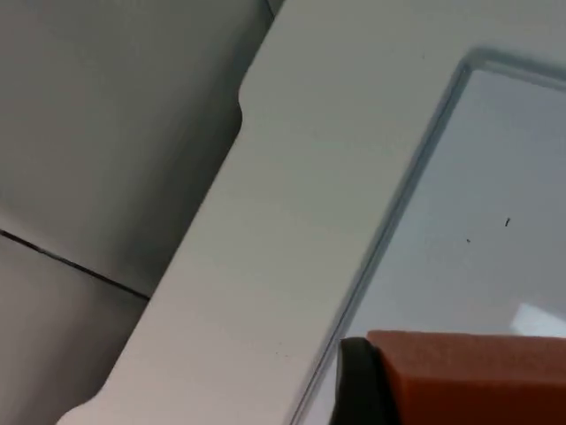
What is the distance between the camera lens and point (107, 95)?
52.5 centimetres

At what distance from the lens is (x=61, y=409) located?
651 mm

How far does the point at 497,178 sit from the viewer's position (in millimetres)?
523

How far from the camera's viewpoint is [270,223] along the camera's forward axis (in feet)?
1.907

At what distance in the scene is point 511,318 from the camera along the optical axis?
1.574 ft

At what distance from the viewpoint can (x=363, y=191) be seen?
56.1 centimetres

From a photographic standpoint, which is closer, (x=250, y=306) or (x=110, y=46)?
(x=110, y=46)

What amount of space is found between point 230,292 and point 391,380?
1.577 feet

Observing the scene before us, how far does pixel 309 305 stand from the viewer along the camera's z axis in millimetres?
539

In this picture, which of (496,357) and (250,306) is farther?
(250,306)

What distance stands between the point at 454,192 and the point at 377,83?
154mm

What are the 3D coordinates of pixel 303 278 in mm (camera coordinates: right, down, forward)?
(18, 57, 550)

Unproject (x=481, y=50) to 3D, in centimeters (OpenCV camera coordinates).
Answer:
(20.4, -17.9, 57.2)

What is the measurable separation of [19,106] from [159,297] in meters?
0.242

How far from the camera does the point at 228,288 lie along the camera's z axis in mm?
571

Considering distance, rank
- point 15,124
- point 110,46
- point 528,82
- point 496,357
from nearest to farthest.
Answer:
point 496,357 < point 15,124 < point 110,46 < point 528,82

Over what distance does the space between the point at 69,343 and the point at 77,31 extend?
0.341m

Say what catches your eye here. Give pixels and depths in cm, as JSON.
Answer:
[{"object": "whiteboard", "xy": [495, 222], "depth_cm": 51.0}, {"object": "orange cube", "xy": [469, 376], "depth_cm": 8.9}, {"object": "white table", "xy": [266, 222], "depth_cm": 58.3}]
